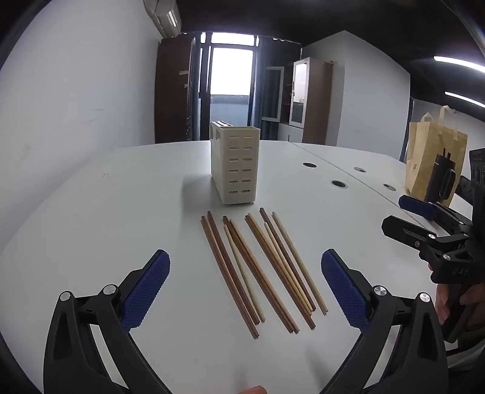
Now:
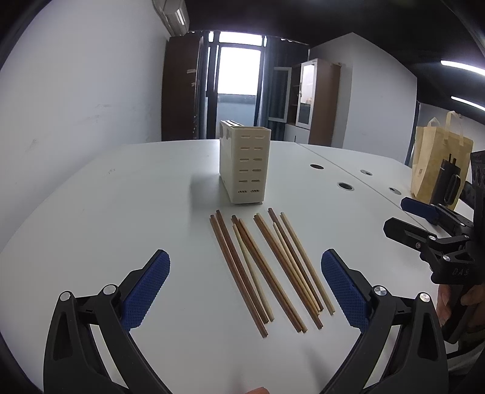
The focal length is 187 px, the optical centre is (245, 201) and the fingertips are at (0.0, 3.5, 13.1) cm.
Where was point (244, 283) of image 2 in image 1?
[235, 285]
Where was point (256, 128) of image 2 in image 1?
[246, 128]
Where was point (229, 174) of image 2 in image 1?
[220, 175]
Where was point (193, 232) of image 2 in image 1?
[185, 234]
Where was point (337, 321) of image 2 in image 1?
[331, 321]
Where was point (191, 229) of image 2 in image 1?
[183, 231]
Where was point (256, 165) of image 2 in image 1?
[246, 165]
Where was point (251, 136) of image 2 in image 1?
[240, 136]
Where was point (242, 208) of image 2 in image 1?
[233, 208]
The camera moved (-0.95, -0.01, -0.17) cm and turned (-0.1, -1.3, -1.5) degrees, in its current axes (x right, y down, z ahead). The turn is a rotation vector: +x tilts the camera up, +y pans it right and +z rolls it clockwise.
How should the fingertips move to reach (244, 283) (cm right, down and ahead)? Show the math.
Same point in image 1: (235, 285)
Lens distortion: small
With the camera's turn undone = (235, 285) rotated by (0.1, 1.3, 1.5) degrees = (237, 284)
Parallax in x = 237 − 244 = -7 px, too small to triangulate
Estimated depth ≈ 22.2 cm
Right of the camera ≈ -0.2 cm
Down from the camera ≈ 10.6 cm
Offset = (right, down, depth) − fingertips = (-0.2, 10.6, 22.2) − (0.0, 3.5, 13.1) = (-0.2, 7.1, 9.1) cm
Between the fingers? no
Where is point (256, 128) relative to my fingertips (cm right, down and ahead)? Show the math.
Same point in image 1: (246, 128)
Lens distortion: small
With the camera's turn undone = (246, 128) rotated by (0.1, 1.3, 1.5) degrees = (252, 128)
Parallax in x = 252 − 256 = -4 px, too small to triangulate
Estimated depth ≈ 32.4 cm
Right of the camera ≈ 2.1 cm
Down from the camera ≈ -13.3 cm
Offset = (right, down, depth) − fingertips = (2.1, -13.3, 32.4) − (0.0, 3.5, 13.1) = (2.1, -16.8, 19.3) cm
Between the fingers? no
